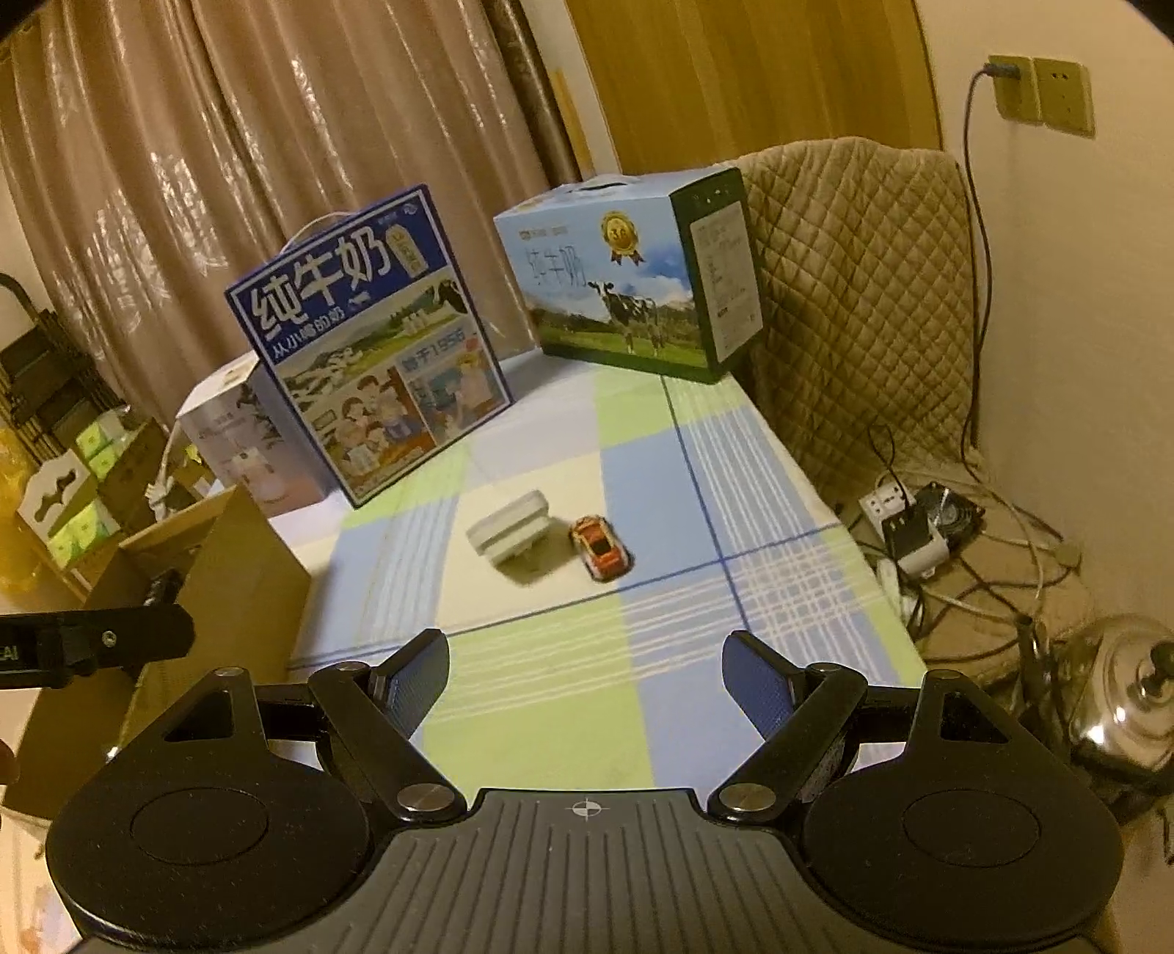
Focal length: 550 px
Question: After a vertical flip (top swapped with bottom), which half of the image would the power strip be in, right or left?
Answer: right

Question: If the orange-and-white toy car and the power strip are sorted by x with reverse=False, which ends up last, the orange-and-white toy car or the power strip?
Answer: the power strip

